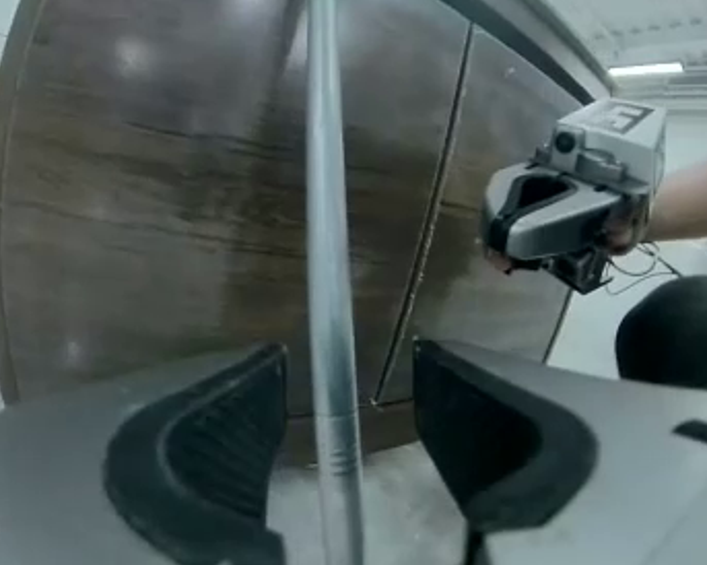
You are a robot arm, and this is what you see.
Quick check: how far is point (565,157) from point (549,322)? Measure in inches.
Best guess: 16.2 in.

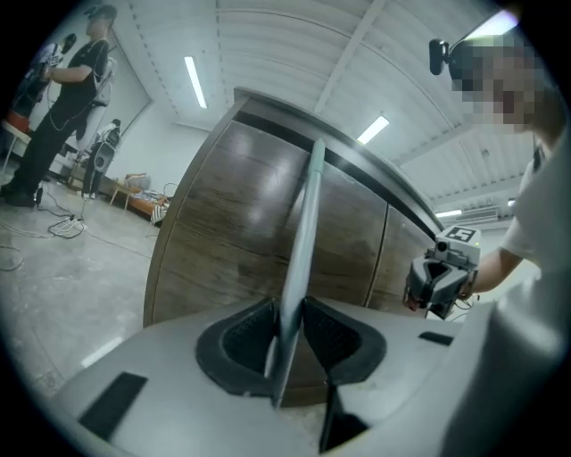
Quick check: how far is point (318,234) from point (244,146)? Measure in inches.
Best guess: 7.8 in.

